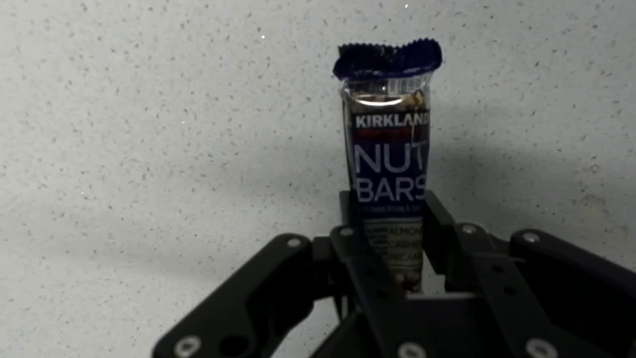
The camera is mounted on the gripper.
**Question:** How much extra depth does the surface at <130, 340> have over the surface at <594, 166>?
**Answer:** About 7.0 cm

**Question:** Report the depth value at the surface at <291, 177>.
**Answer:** About 24.6 cm

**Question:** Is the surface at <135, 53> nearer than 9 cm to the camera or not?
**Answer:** No

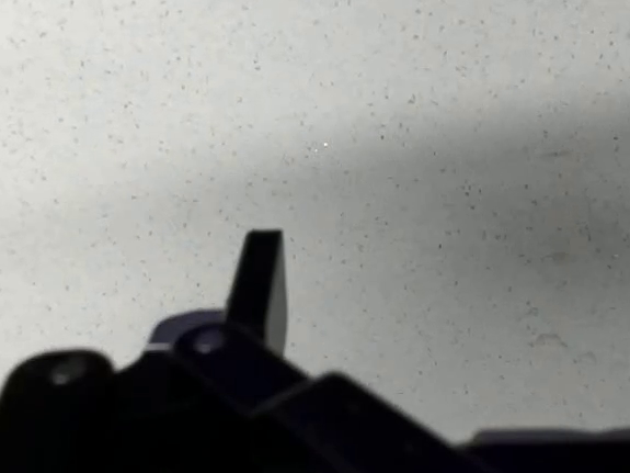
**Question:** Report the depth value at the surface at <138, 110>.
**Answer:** About 50.8 cm

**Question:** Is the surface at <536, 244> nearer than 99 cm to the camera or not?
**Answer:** Yes

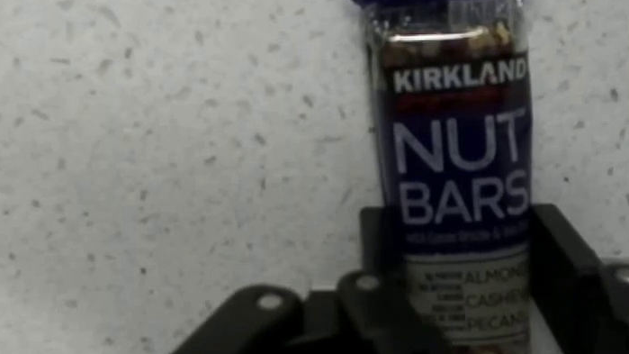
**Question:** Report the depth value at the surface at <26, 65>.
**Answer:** About 16.5 cm

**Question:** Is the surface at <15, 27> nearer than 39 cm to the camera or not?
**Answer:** Yes

